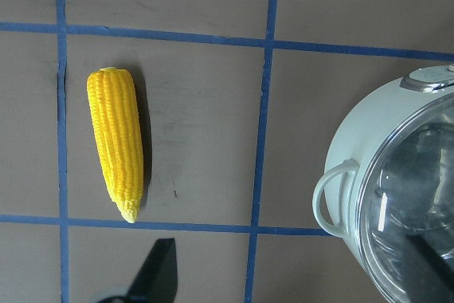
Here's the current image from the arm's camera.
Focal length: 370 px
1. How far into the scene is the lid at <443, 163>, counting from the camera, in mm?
about 433 mm
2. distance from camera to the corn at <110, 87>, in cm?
about 39.7 cm
